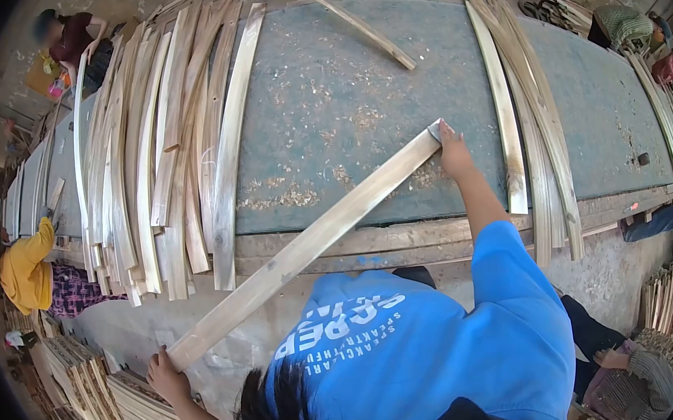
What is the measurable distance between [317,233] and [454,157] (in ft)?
1.088

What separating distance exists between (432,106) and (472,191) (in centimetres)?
30.1

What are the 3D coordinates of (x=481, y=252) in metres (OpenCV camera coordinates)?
(0.232, 0.071, 0.357)

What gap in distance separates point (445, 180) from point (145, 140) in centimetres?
88.5

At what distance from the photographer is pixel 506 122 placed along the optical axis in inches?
21.86

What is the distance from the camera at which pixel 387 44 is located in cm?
57.6

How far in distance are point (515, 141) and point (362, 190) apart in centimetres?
45.5

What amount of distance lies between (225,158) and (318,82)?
12.95 inches

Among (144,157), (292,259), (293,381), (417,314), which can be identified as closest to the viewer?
(293,381)

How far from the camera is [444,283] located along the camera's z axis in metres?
1.283

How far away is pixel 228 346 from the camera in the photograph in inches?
54.13

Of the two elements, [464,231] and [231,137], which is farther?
[231,137]

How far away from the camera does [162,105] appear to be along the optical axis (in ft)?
2.130

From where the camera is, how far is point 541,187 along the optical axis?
1.690 feet

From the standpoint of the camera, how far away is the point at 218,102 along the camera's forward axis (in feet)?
2.112

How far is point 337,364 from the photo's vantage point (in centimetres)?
22.7

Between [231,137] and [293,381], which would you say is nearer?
[293,381]

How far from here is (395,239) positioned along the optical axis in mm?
566

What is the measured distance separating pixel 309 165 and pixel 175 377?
2.006 ft

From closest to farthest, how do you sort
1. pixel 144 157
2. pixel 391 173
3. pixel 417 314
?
pixel 417 314
pixel 391 173
pixel 144 157

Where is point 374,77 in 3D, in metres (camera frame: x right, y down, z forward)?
(0.102, -0.371, 0.634)

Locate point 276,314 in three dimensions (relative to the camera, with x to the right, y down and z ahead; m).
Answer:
(-0.351, 0.603, 1.349)

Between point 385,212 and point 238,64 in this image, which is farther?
point 238,64
